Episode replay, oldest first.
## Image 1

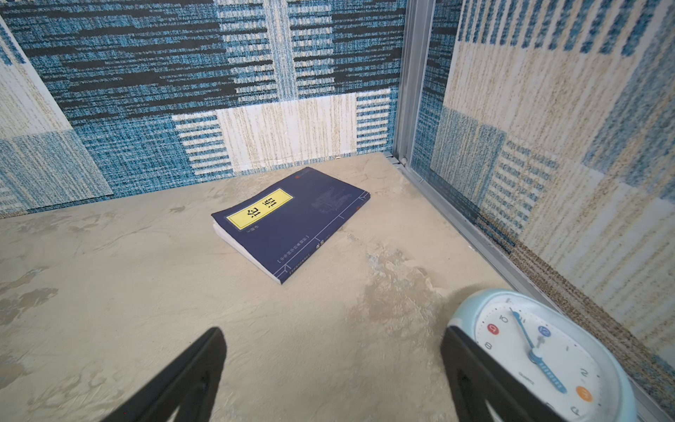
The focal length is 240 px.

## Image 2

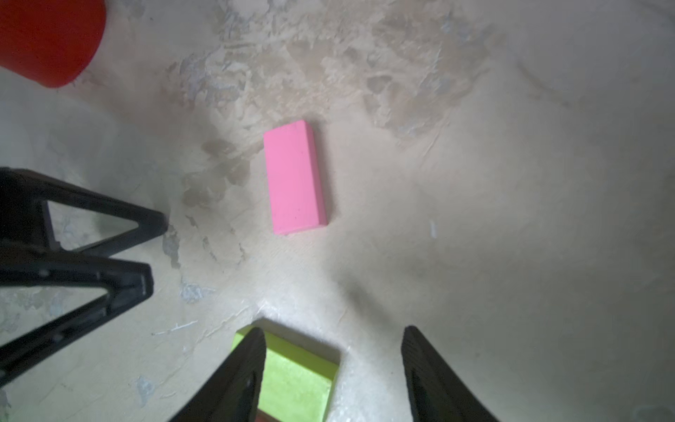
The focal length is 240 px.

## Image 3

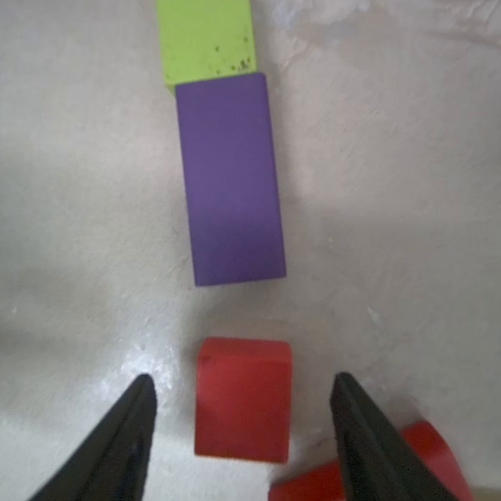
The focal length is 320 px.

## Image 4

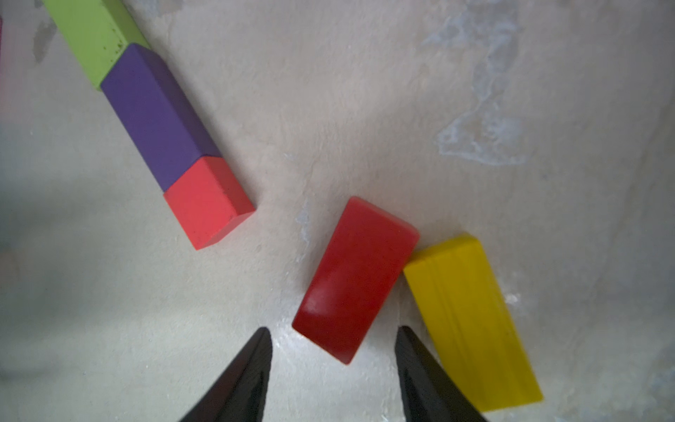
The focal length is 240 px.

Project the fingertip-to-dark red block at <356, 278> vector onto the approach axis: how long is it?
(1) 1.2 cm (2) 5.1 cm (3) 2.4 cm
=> 1
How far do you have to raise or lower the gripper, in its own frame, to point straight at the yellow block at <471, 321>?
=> 1.3 cm up.
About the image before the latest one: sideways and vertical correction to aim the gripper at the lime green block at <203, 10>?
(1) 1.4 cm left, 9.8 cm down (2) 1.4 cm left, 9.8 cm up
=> 2
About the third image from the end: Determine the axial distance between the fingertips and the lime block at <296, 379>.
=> 1.1 cm.
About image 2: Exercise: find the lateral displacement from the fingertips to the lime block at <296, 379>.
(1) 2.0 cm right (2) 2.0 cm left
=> 2
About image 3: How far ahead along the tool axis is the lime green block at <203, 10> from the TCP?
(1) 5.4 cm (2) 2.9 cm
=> 1
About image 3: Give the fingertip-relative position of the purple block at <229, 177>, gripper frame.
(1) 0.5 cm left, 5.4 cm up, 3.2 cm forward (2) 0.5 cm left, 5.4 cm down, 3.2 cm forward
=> 1
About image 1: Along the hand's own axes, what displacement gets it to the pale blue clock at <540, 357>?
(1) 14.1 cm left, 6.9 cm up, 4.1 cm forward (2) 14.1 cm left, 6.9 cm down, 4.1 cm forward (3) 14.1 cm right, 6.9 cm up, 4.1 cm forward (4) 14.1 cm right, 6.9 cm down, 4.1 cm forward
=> 4
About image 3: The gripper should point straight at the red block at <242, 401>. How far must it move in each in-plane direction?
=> 0.1 cm left, 0.4 cm down.
